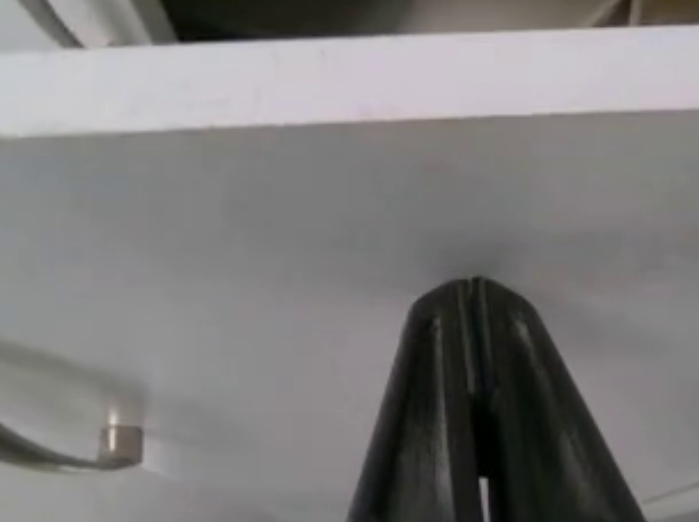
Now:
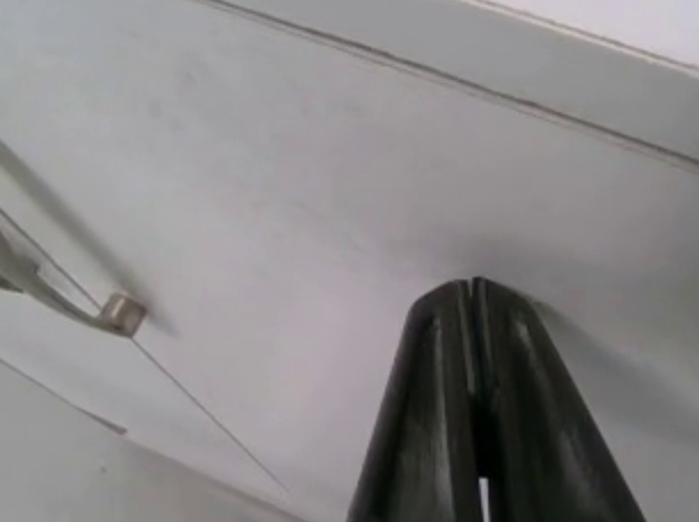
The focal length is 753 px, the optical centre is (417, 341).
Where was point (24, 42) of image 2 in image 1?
out of view
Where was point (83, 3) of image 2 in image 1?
out of view
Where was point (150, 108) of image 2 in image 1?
out of view
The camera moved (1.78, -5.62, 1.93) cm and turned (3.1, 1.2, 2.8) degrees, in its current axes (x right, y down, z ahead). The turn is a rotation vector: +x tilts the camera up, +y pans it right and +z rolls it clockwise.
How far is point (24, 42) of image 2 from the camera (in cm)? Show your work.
Match in image 1: out of view, so can't triangulate
Depth by eye ≈ 13.1 cm
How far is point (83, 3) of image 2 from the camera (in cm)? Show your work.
Match in image 1: out of view, so can't triangulate
Depth by eye ≈ 11.4 cm
